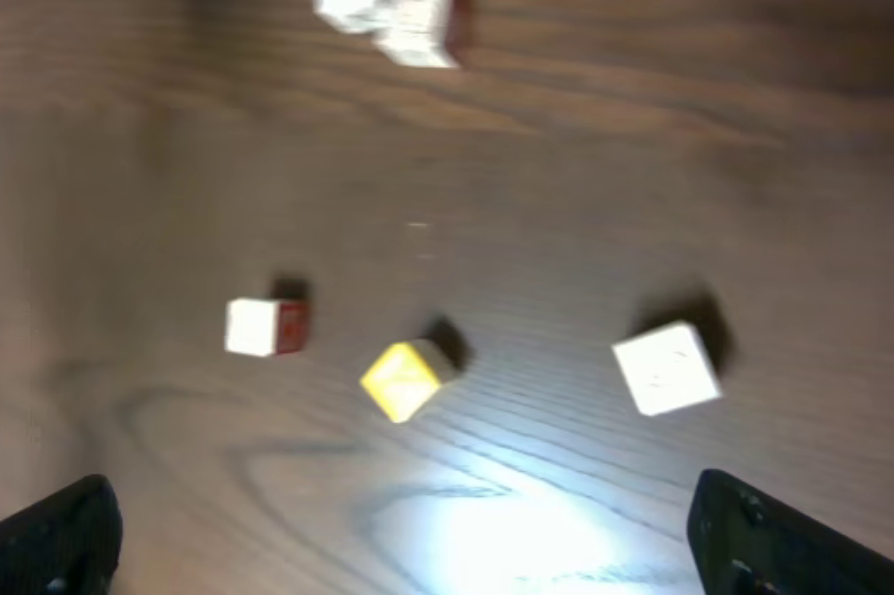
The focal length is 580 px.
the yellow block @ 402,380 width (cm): 4.2
